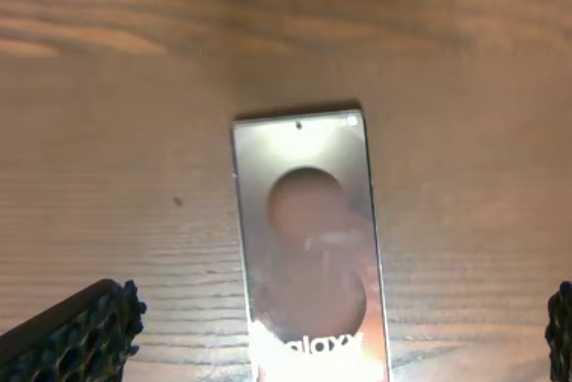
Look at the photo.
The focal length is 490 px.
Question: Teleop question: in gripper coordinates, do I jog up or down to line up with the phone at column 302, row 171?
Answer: Down

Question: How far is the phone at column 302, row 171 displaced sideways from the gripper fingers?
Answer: Left by 24 millimeters

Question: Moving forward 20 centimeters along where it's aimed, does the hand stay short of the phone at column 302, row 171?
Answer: No

